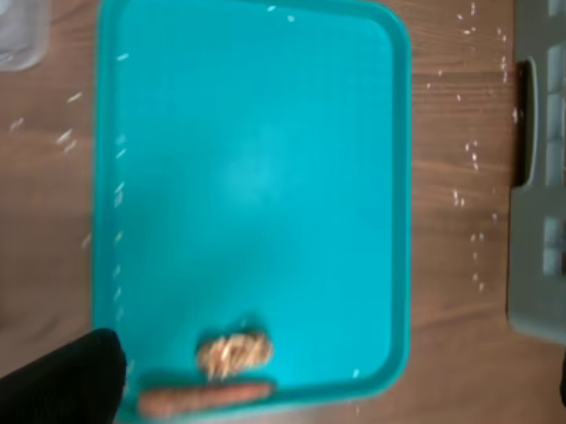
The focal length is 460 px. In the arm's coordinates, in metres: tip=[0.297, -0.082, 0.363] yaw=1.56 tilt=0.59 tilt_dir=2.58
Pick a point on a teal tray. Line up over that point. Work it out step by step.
Teal tray: at (253, 110)
Spot straight below the gripper: (215, 240)
Offset right in the image ≈ 0.035 m
Offset up in the image ≈ 0.128 m
Image right, in the arm's axes = (cos(yaw), sin(yaw)) = (cos(1.56), sin(1.56)) = (0.011, 1.000)
Image up, in the arm's axes = (-sin(yaw), cos(yaw)) = (-1.000, 0.011)
Move = offset right × image right + offset up × image up = 0.035 × (0.011, 1.000) + 0.128 × (-1.000, 0.011) = (-0.128, 0.036) m
New position = tip + move = (0.297, -0.082) + (-0.128, 0.036) = (0.169, -0.046) m
Distance to move = √((-0.128)² + 0.036²) = 0.133 m
Lined up before the move (within 0.02 m)? 0.133 ≥ 0.02, so no
